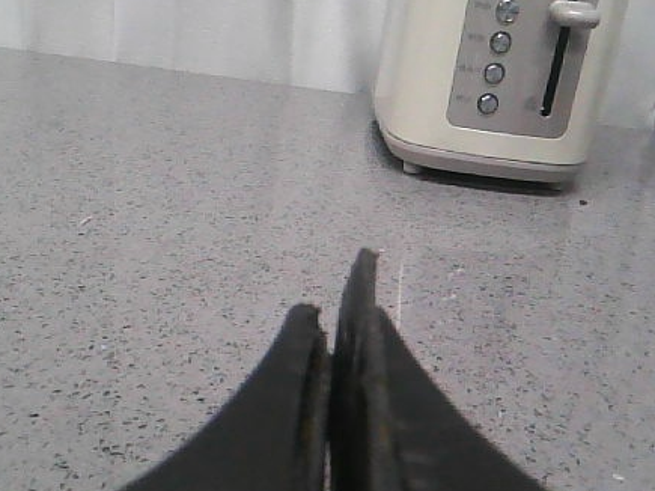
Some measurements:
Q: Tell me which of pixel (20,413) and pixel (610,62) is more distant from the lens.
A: pixel (610,62)
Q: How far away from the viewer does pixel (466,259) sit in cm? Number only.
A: 40.7
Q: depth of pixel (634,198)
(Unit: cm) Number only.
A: 54.4
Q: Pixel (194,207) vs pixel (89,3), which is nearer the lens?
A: pixel (194,207)
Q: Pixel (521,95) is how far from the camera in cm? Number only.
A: 48.6
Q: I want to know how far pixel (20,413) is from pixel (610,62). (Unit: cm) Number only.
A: 41.9
